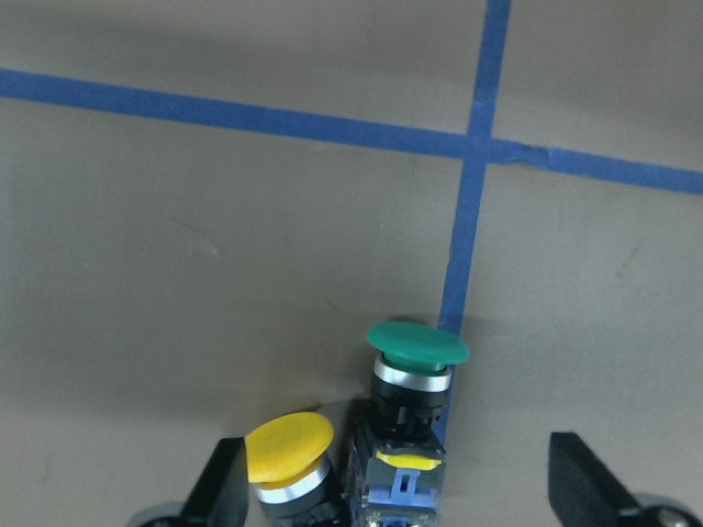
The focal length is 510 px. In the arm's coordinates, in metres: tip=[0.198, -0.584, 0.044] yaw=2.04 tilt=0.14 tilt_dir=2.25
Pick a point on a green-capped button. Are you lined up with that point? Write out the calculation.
Green-capped button: at (415, 348)
Spot straight below the gripper: (381, 421)
Error right in the picture ≈ 0.013 m
Error up in the picture ≈ 0.027 m
Picture right, in the arm's axes = (cos(yaw), sin(yaw)) = (cos(2.04), sin(2.04)) = (-0.452, 0.892)
Picture up, in the arm's axes = (-sin(yaw), cos(yaw)) = (-0.892, -0.452)
Move = error right × picture right + error up × picture up = 0.013 × (-0.452, 0.892) + 0.027 × (-0.892, -0.452) = (-0.030, -0.001) m
Target = tip + move = (0.198, -0.584) + (-0.030, -0.001) = (0.168, -0.585) m
Length of the move = √((-0.030)² + (-0.001)²) = 0.030 m
Lined up (within 0.02 m)? 0.030 ≥ 0.02, so no
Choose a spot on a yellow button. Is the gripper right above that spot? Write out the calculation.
Yellow button: at (289, 444)
Spot straight below the gripper: (381, 421)
Error right in the picture ≈ -0.032 m
Error up in the picture ≈ -0.007 m
Picture right, in the arm's axes = (cos(yaw), sin(yaw)) = (cos(2.04), sin(2.04)) = (-0.452, 0.892)
Picture up, in the arm's axes = (-sin(yaw), cos(yaw)) = (-0.892, -0.452)
Move = error right × picture right + error up × picture up = -0.032 × (-0.452, 0.892) + (-0.007) × (-0.892, -0.452) = (0.021, -0.025) m
Target = tip + move = (0.198, -0.584) + (0.021, -0.025) = (0.219, -0.609) m
Length of the move = √(0.021² + (-0.025)²) = 0.033 m
Lined up (within 0.02 m)? 0.033 ≥ 0.02, so no
